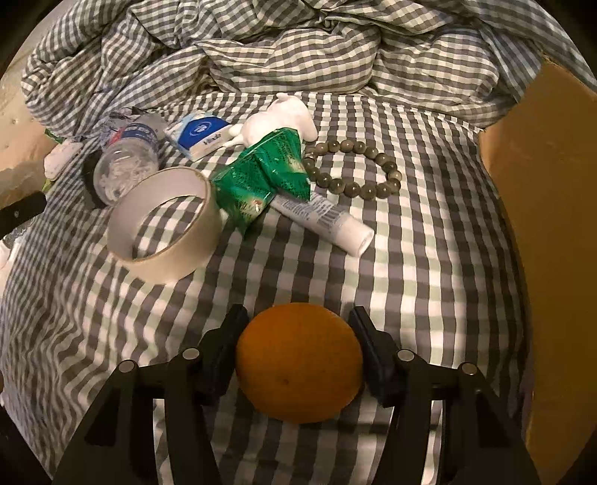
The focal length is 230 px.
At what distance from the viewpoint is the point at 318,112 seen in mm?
231

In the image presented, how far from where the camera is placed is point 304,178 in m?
0.143

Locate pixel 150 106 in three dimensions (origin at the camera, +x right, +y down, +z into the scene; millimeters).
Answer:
(-249, -242, 270)

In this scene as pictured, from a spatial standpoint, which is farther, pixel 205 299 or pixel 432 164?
pixel 432 164

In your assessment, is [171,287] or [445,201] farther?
[445,201]

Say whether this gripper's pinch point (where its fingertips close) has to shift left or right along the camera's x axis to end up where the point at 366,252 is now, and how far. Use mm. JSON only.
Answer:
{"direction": "right", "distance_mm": 41}

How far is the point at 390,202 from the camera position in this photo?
0.531 feet

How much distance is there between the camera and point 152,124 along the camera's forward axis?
203 millimetres

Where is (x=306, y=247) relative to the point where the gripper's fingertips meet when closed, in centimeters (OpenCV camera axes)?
(0.4, -3.8, 1.5)

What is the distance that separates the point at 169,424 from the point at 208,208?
11.5cm

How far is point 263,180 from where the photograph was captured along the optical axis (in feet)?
0.446

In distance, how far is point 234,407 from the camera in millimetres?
96

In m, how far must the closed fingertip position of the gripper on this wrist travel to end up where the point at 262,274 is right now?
0.032

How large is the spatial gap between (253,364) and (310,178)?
5.58 inches

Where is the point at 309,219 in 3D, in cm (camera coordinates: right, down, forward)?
(0.7, -1.9, 14.3)

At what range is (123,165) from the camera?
14.5cm

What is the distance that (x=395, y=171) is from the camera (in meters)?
0.171

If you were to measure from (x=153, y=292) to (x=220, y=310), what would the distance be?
5.1cm

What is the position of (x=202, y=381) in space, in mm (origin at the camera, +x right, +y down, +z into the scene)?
(-32, 44, 64)

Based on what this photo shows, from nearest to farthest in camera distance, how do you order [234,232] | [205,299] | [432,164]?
[205,299] < [234,232] < [432,164]

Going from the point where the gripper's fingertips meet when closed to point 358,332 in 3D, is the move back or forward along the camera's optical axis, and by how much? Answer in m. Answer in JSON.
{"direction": "back", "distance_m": 0.032}

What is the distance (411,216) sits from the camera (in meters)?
0.155

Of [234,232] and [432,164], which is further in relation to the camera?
[432,164]

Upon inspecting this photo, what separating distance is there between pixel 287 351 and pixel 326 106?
0.864 feet

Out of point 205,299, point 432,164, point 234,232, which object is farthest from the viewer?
point 432,164

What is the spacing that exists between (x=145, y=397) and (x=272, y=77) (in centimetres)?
33.5

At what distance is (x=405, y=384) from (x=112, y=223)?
0.191m
